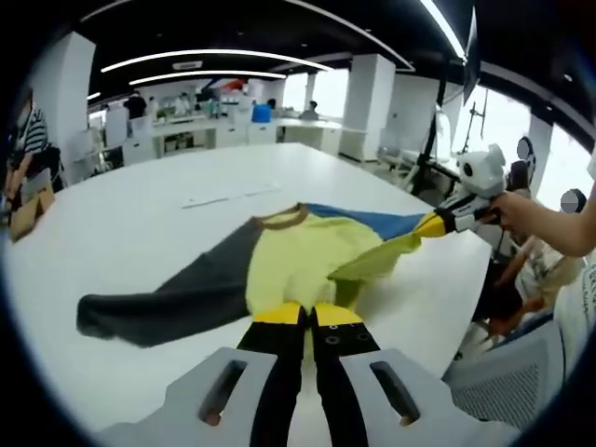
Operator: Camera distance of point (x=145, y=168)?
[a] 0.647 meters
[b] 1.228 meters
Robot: [a] 0.647 meters
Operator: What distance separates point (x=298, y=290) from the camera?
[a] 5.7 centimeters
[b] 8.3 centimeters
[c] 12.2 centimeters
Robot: [c] 12.2 centimeters
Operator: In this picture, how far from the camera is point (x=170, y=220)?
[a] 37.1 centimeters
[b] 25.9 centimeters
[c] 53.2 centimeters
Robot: [a] 37.1 centimeters
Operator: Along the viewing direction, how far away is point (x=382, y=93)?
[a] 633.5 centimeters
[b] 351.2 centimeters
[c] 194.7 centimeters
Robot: [b] 351.2 centimeters
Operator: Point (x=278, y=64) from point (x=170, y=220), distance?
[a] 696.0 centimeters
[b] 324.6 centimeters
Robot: [a] 696.0 centimeters
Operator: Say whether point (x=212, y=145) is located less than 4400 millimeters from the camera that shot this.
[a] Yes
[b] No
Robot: [a] Yes
